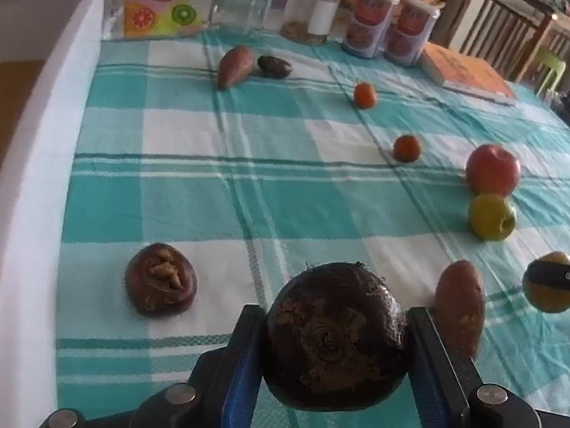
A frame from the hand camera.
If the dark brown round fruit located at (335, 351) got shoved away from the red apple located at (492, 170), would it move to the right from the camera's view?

No.

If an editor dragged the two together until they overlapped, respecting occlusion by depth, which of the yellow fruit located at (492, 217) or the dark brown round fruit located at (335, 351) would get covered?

The yellow fruit.

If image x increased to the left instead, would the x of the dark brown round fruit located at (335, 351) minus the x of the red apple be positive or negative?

Positive.

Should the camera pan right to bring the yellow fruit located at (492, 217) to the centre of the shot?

Yes.

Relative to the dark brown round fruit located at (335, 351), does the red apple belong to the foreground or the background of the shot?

The background.

